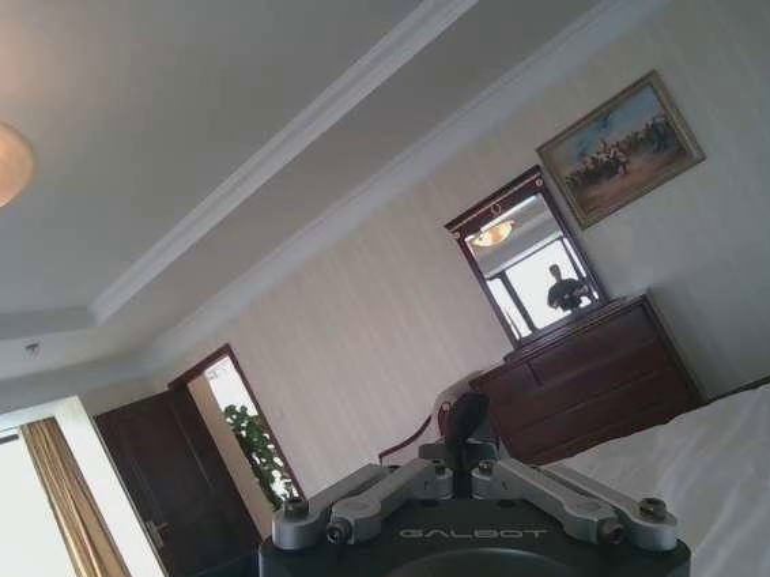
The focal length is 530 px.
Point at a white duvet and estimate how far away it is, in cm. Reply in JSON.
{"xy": [759, 472], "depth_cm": 96.2}
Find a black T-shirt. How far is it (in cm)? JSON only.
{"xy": [566, 293], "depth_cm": 348.1}
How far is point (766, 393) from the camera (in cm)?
132.7
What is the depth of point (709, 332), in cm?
321.8
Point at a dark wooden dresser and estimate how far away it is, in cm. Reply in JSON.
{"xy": [600, 380], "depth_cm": 302.6}
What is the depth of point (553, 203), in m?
3.425
